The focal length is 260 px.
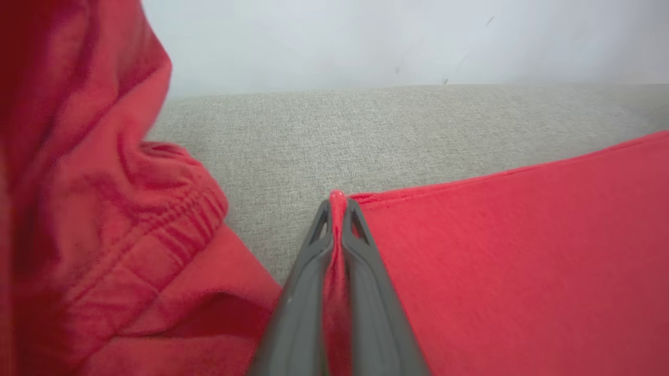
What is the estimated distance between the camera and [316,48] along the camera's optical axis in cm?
31.8

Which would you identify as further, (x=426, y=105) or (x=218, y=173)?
(x=426, y=105)

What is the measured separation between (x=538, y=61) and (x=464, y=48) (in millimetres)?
145

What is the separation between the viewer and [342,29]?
304 millimetres

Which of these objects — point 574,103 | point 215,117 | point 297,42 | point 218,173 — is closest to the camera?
point 218,173

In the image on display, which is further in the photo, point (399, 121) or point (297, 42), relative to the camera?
point (297, 42)

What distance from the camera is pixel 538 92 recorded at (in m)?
0.20

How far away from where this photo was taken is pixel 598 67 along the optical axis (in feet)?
1.36

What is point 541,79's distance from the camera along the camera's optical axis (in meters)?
0.42

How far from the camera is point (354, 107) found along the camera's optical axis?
16.7 centimetres

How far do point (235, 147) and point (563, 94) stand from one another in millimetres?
248

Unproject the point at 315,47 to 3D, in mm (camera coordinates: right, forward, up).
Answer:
(-20, 317, 167)

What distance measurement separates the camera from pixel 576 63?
0.40 m

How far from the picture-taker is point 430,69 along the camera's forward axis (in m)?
0.37

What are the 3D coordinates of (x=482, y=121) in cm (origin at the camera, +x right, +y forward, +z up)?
(9.6, 16.2, 3.9)

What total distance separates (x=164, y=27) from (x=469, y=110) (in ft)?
1.03

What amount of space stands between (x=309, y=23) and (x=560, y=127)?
10.43 inches

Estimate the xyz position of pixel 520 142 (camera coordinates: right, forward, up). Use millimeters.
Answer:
(112, 149, 24)

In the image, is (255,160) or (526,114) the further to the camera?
(526,114)

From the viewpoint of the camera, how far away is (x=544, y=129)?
6.24 inches

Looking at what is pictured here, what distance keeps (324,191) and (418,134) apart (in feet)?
0.23

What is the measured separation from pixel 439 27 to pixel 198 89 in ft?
1.06

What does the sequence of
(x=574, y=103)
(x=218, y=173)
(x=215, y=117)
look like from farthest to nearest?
(x=574, y=103), (x=215, y=117), (x=218, y=173)
